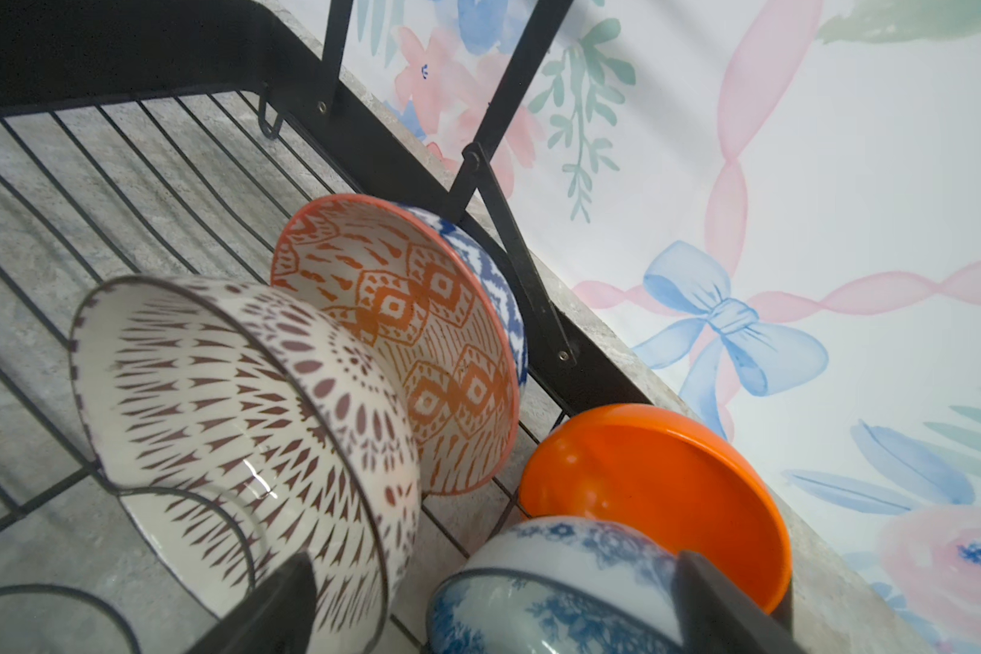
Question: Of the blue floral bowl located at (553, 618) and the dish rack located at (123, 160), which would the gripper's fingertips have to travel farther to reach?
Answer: The dish rack

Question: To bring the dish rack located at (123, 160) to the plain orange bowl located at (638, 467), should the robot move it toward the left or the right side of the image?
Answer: Right

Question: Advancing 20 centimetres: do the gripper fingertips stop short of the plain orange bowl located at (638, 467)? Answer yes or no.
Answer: No

